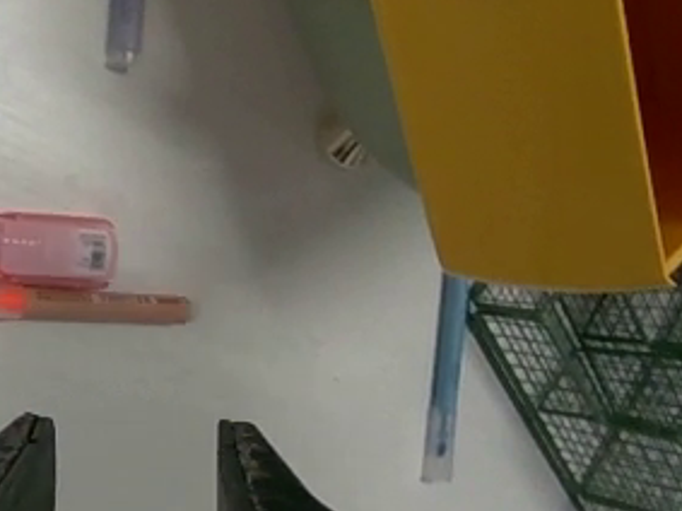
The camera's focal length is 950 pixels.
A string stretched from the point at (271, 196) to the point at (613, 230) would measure 0.161 metres.
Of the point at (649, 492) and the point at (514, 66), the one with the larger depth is the point at (649, 492).
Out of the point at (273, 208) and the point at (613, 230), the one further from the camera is the point at (273, 208).
